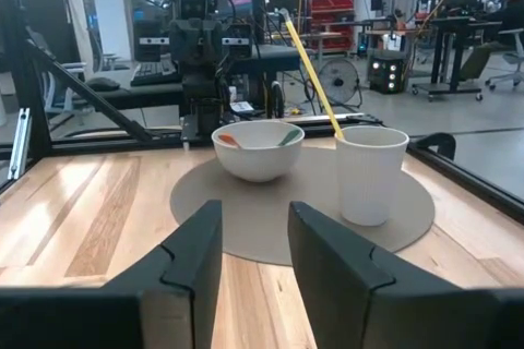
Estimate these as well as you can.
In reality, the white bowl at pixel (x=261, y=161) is 0.129m wide.
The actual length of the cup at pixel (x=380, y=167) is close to 0.124m.
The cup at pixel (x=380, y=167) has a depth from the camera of 0.400m.
